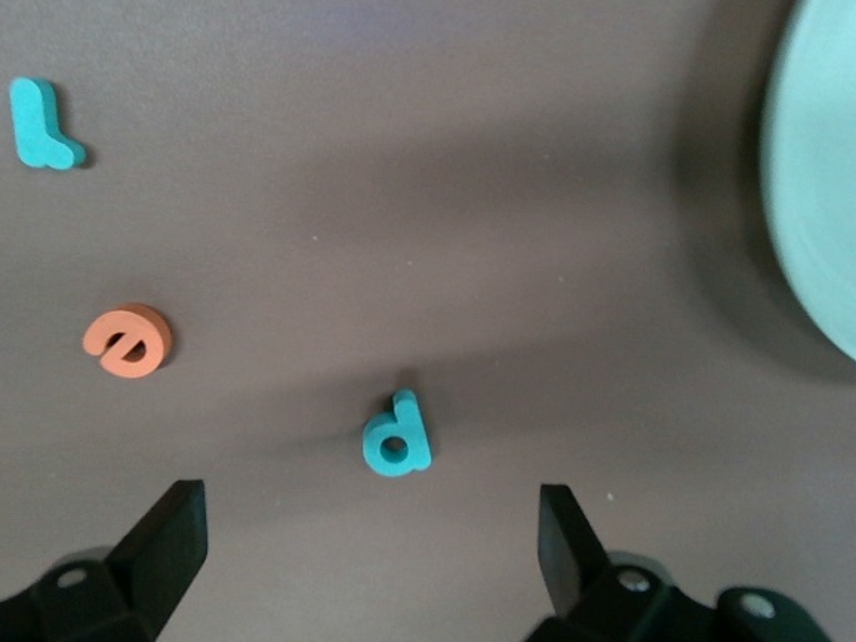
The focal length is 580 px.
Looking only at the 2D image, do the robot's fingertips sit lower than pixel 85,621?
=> no
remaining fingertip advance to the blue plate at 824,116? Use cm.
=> about 2.7 cm
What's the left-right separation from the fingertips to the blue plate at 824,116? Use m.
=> right: 0.140 m
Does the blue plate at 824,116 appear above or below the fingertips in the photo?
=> above
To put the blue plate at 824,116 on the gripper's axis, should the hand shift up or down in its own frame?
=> up
